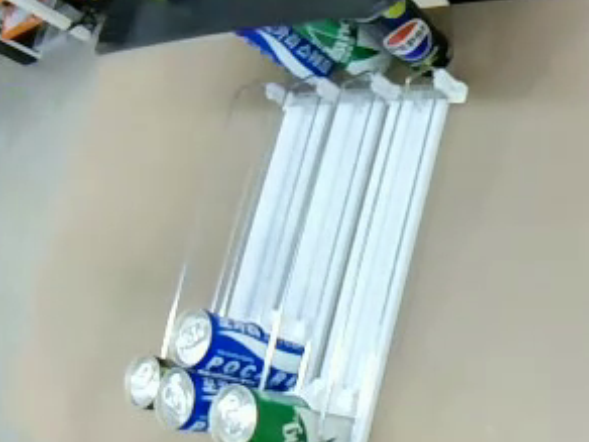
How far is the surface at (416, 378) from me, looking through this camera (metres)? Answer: 0.626 metres
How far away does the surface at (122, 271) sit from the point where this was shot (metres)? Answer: 0.972 metres
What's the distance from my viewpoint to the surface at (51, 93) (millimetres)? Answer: 3278 millimetres
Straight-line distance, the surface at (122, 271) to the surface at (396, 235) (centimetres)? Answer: 44.1 centimetres
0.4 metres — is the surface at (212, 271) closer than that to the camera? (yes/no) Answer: No
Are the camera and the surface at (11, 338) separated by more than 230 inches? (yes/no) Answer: No
